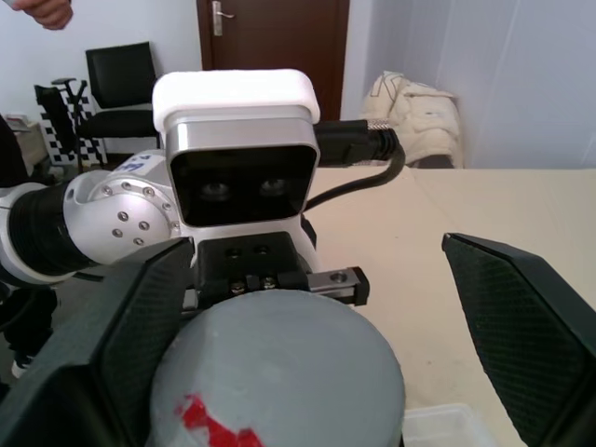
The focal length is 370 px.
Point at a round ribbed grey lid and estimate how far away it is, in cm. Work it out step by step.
Position in the image: (286, 365)
Edges: (158, 368), (399, 368)
Size in pixels = 399 − 158 = 241 px
Real size ≈ 5.0 cm
Depth = focal length × real size / size in pixels = 370 × 5.0 / 241 = 7.7 cm
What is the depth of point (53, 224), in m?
0.211
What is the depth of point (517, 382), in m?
0.071
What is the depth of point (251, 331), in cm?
7.9
